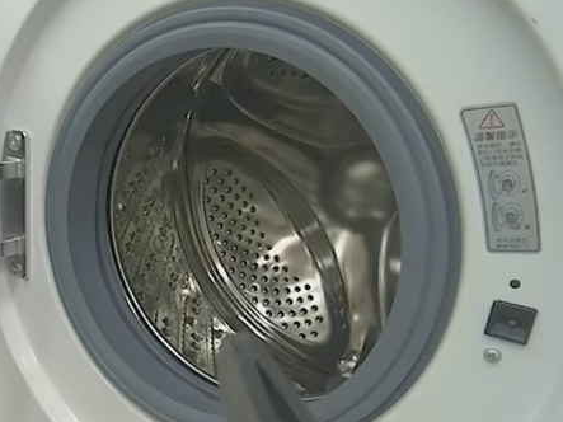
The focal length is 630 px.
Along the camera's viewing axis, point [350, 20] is 16.6 inches out.
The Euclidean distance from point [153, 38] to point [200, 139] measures 16.8 inches.
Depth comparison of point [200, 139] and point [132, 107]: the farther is point [200, 139].
